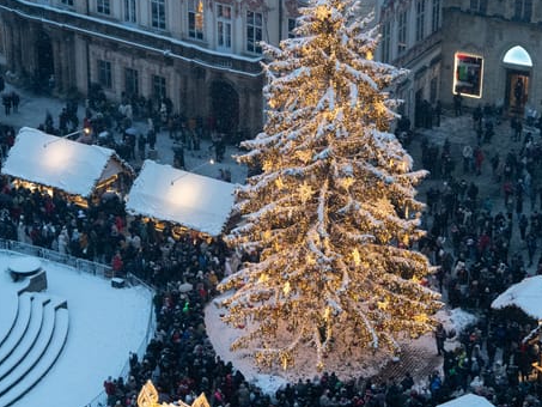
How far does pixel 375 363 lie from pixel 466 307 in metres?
4.78

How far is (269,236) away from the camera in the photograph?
5029 cm

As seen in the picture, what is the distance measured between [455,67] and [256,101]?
33.0 feet

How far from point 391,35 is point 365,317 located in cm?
2044

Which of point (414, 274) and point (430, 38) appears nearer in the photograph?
point (414, 274)

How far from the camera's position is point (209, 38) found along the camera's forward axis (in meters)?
70.0

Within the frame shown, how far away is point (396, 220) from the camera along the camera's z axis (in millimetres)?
49685

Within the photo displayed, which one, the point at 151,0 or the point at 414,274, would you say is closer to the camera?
the point at 414,274

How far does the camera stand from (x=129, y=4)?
7239 cm

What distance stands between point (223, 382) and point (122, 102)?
1082 inches

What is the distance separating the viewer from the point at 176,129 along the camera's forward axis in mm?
70648

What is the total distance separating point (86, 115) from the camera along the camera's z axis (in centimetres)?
7303

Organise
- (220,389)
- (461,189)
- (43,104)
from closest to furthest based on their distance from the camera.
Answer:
(220,389) < (461,189) < (43,104)

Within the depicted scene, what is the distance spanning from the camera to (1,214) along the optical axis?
6008cm

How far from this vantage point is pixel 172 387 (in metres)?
48.5

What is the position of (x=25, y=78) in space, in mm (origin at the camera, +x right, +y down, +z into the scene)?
(-12116, -6181, 77637)

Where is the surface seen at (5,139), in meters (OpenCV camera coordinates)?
(-11.47, -2.77, 67.83)

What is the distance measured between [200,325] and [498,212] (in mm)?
15986

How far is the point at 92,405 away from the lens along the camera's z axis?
4943 cm

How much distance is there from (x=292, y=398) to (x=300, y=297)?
401cm

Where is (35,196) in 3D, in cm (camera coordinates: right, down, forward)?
(-932, -26, 6212)

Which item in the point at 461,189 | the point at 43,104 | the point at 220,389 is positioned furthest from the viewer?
the point at 43,104

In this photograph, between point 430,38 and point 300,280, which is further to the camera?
point 430,38
